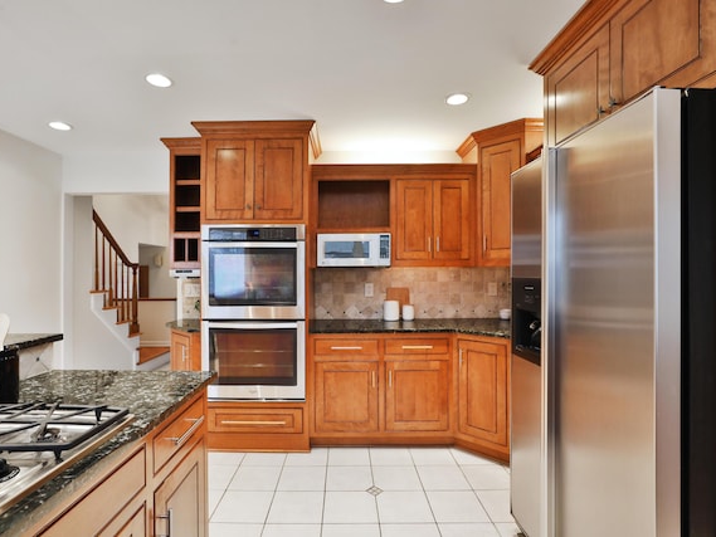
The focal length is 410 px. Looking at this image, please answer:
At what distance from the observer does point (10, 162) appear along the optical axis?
10.7ft

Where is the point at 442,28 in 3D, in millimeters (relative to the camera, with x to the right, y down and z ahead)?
(386, -1107, 1915)

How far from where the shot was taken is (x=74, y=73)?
226cm

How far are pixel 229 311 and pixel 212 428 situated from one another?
890mm

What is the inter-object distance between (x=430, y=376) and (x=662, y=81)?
233 centimetres

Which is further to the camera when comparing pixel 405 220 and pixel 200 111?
pixel 405 220

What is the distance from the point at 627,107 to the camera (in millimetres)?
1223

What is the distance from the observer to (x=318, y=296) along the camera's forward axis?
3773mm

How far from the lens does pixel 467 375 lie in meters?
3.08

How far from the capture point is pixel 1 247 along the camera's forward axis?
317 centimetres

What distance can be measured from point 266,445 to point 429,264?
75.5 inches

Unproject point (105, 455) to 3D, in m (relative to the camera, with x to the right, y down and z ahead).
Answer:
(-0.57, 0.42, 0.90)

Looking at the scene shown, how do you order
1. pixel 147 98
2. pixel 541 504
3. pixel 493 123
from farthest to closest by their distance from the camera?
pixel 493 123, pixel 147 98, pixel 541 504

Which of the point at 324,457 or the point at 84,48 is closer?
the point at 84,48

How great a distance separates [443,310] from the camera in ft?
12.5

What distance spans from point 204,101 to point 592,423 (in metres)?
2.70

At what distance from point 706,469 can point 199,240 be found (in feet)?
10.8

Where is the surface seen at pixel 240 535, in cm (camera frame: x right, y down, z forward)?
(-60, 137, 209)

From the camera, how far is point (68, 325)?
3.90 metres

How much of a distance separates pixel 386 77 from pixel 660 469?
215 cm

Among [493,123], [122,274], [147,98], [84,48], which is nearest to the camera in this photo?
[84,48]

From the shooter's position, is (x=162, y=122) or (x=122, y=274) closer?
(x=162, y=122)

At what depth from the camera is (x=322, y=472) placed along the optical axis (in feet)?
9.10
